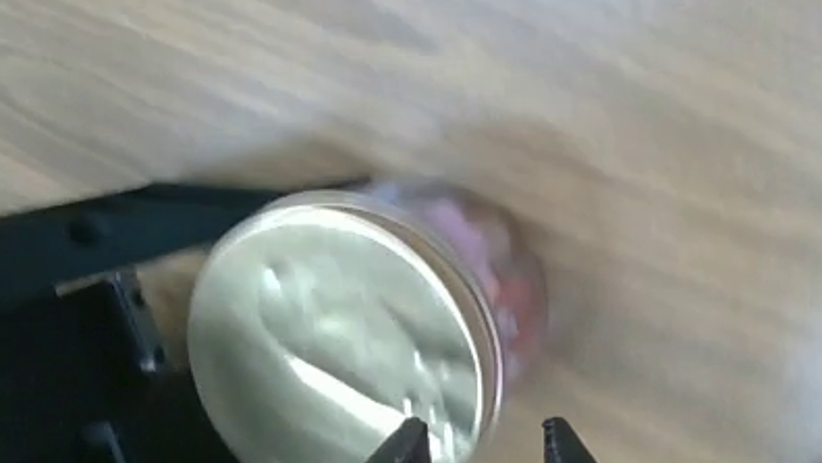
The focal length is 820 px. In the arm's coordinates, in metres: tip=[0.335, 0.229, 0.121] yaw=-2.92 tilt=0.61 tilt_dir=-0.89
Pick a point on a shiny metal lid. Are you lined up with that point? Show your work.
Shiny metal lid: pixel (337, 322)
Spot straight below the gripper: (599, 278)
Gap right in the picture ≈ -0.052 m
Gap up in the picture ≈ 0.003 m
Picture right, in the arm's axes = (cos(yaw), sin(yaw)) = (cos(-2.92), sin(-2.92)) = (-0.976, -0.220)
Picture up, in the arm's axes = (-sin(yaw), cos(yaw)) = (0.220, -0.976)
Move = gap right × picture right + gap up × picture up = -0.052 × (-0.976, -0.220) + 0.003 × (0.220, -0.976) = (0.051, 0.009) m
Target = tip + move = (0.335, 0.229) + (0.051, 0.009) = (0.386, 0.238) m
Distance to move = √(0.051² + 0.009²) = 0.052 m
Lined up (within 0.02 m)? 0.052 ≥ 0.02, so no
